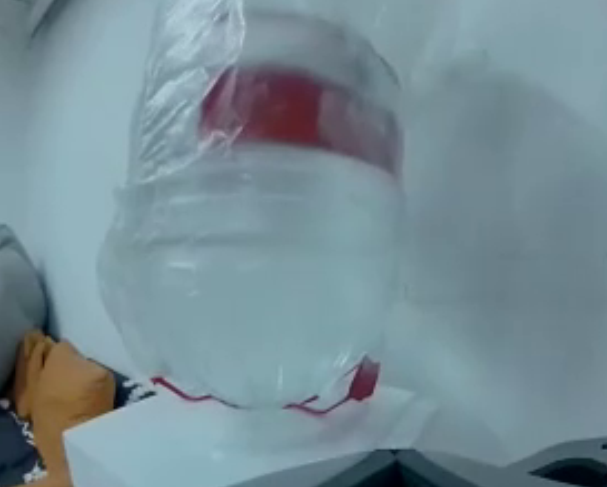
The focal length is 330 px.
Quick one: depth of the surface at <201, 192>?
about 23.5 centimetres
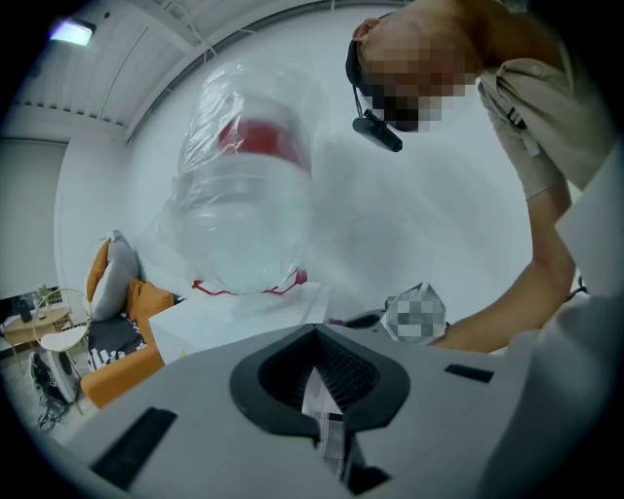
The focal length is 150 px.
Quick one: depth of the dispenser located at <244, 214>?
about 17.1 centimetres
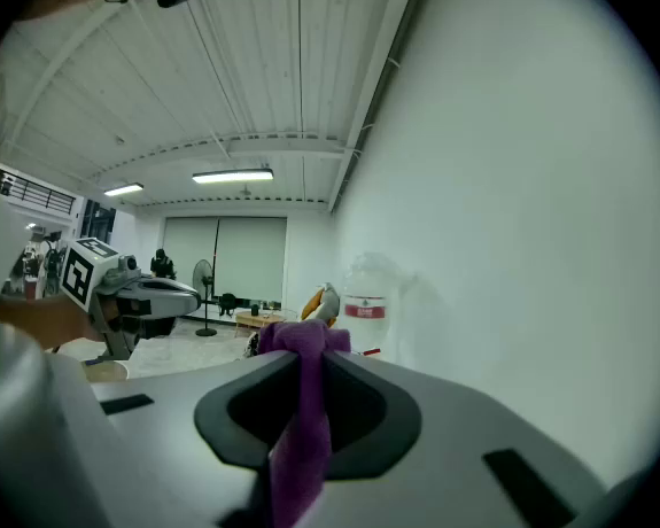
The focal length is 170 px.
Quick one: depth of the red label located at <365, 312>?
about 80.2 centimetres
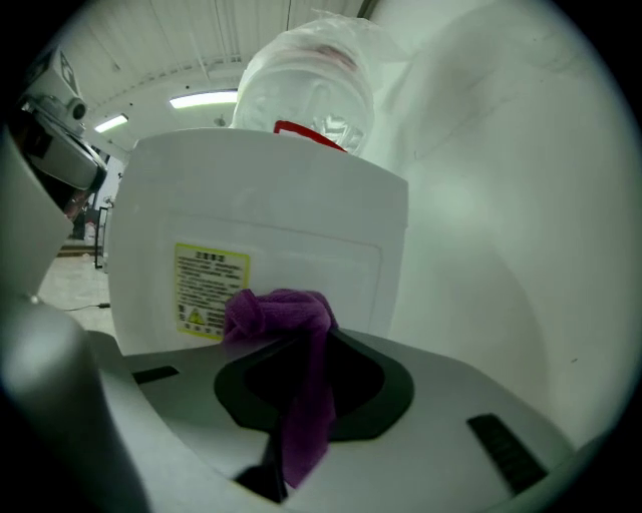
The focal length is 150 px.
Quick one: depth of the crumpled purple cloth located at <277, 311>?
about 9.8 centimetres
